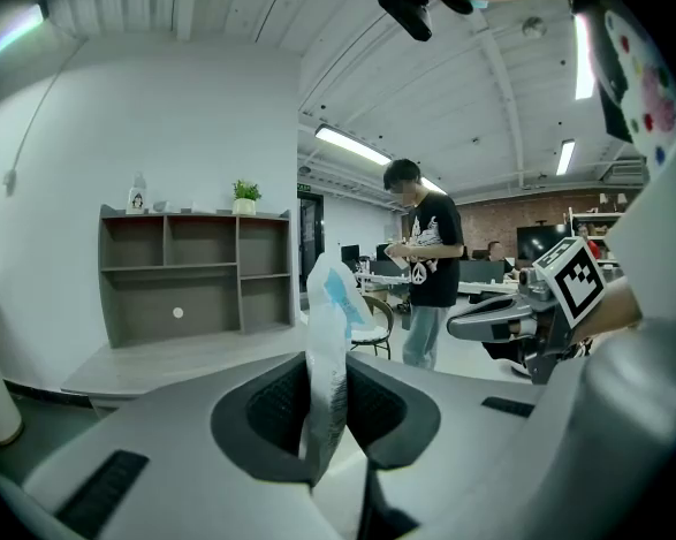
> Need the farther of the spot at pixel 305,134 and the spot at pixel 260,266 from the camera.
the spot at pixel 305,134
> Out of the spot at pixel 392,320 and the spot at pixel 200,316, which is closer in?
the spot at pixel 200,316
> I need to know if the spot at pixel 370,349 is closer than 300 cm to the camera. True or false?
true
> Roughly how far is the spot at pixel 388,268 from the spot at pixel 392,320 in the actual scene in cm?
146 cm
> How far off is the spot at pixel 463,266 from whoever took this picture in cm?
191 cm
